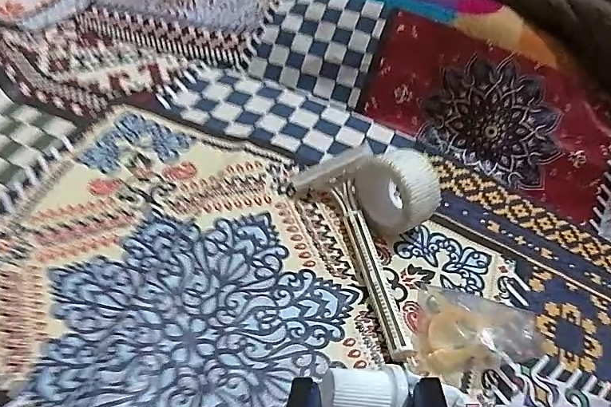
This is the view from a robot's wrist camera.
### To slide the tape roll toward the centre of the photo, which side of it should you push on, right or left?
right

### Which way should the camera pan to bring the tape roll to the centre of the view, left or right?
right

